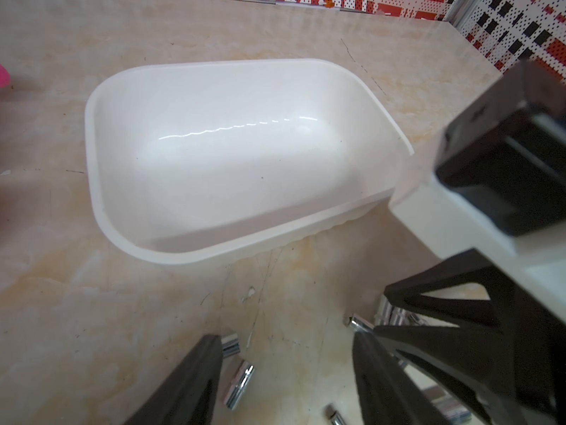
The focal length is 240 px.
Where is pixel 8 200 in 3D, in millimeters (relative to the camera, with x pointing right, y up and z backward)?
(-214, 9, -188)

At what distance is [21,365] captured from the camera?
147 mm

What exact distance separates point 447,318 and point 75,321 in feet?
0.804

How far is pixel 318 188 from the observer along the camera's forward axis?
0.253m

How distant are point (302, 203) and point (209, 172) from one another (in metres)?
0.095

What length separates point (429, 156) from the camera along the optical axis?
81 millimetres

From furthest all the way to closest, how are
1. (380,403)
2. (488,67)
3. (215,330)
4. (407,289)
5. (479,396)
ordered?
(488,67)
(215,330)
(407,289)
(479,396)
(380,403)

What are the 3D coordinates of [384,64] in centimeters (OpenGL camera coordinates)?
(18.1, 24.7, -41.9)

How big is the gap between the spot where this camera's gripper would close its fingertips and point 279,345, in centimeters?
9.5

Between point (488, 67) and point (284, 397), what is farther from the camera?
point (488, 67)

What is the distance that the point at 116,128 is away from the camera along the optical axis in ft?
0.618

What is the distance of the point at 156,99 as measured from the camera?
209 mm

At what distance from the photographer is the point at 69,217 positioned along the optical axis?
0.628ft

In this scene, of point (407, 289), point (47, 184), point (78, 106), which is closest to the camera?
point (407, 289)

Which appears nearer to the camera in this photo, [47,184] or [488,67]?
[47,184]

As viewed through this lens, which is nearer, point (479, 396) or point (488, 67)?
point (479, 396)

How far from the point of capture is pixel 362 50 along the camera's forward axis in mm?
427

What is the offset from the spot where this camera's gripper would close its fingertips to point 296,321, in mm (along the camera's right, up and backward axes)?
(10, -31, -94)

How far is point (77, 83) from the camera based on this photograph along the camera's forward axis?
0.257m

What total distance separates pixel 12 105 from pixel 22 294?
0.592 ft

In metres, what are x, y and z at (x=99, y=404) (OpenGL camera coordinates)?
(-0.110, -0.108, -0.146)

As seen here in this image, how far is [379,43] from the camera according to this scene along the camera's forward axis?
0.453 metres

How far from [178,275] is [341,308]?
0.135 m

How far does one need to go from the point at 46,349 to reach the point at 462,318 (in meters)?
0.262

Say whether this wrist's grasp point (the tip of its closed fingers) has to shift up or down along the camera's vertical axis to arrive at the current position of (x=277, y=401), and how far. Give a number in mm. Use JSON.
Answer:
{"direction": "down", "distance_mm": 71}

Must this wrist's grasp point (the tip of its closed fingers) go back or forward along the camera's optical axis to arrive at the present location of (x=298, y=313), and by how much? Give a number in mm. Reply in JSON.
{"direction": "forward", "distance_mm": 97}

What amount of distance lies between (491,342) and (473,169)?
8.2 centimetres
